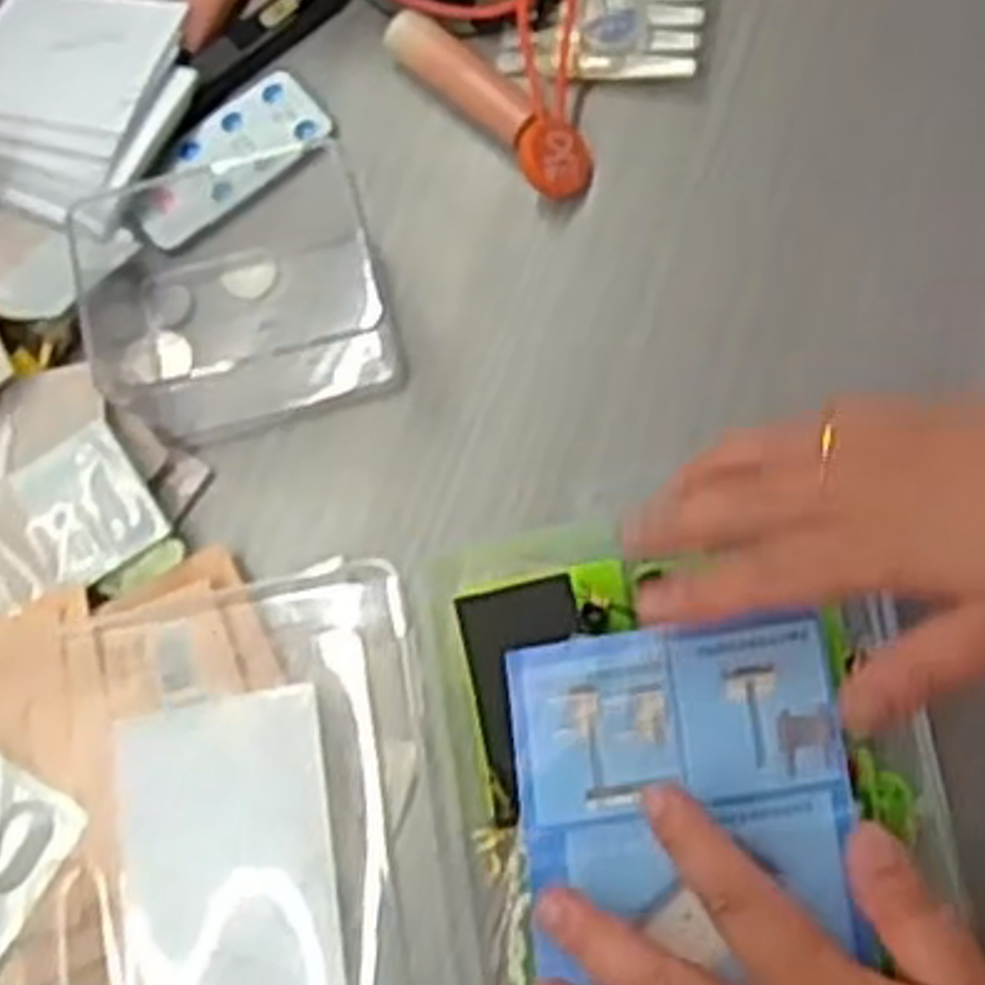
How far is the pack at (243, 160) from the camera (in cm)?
60.5
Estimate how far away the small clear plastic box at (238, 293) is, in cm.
57.7
